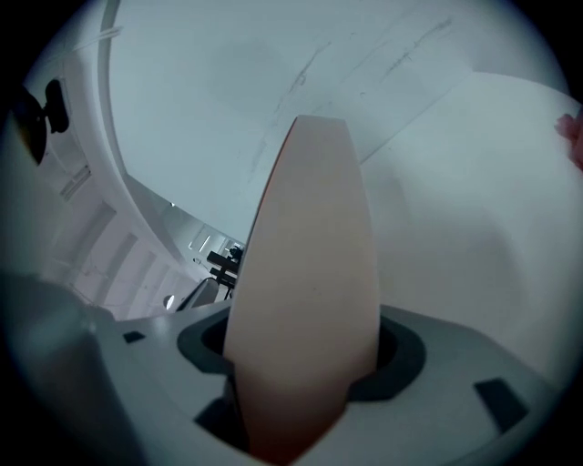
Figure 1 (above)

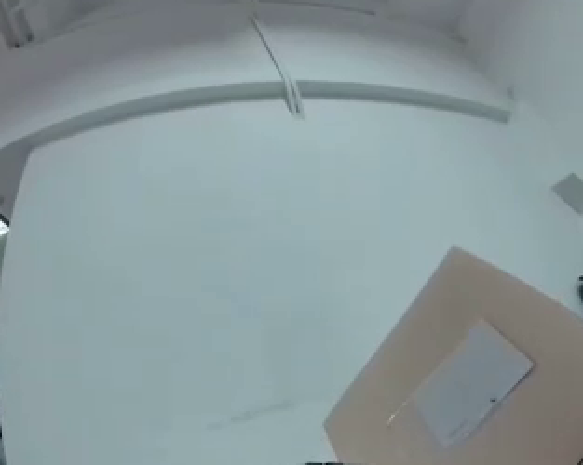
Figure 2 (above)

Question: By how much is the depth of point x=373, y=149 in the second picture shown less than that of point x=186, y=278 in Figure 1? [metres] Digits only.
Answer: 3.09

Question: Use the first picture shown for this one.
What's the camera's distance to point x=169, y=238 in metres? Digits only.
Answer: 2.08

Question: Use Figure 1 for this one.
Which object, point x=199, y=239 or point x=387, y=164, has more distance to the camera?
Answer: point x=199, y=239

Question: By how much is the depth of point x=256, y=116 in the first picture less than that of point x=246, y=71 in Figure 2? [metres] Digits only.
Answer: 0.85

